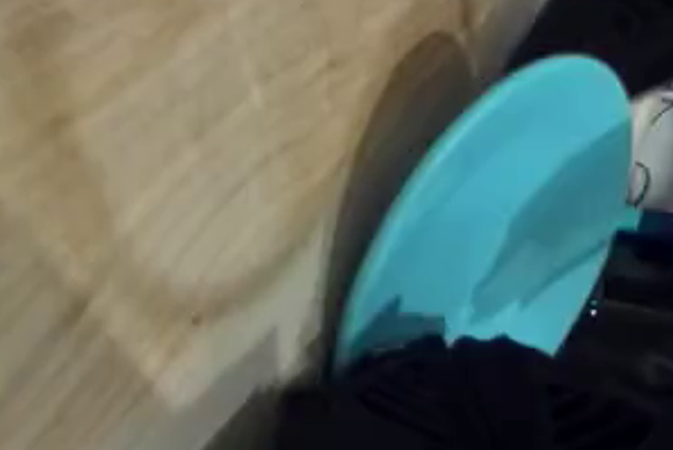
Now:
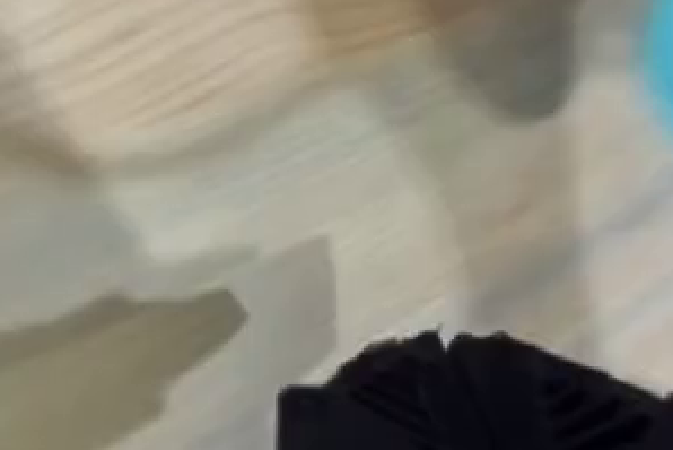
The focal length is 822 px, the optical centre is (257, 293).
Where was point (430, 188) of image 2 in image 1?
hidden
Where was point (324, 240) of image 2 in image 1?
hidden
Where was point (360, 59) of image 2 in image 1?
[329, 193]
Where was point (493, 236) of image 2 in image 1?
hidden
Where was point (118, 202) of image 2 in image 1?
out of view
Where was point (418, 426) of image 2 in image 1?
on the gripper
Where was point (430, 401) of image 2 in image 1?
on the gripper
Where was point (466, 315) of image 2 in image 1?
hidden
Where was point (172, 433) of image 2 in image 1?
out of view
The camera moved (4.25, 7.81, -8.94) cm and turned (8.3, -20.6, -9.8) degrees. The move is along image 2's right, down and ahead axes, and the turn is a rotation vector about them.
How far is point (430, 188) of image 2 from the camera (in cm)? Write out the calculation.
Match in image 1: hidden, so can't triangulate
Depth by eye ~ 27.2 cm
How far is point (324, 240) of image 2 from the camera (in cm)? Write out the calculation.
Match in image 1: hidden, so can't triangulate
Depth by eye ~ 24.8 cm
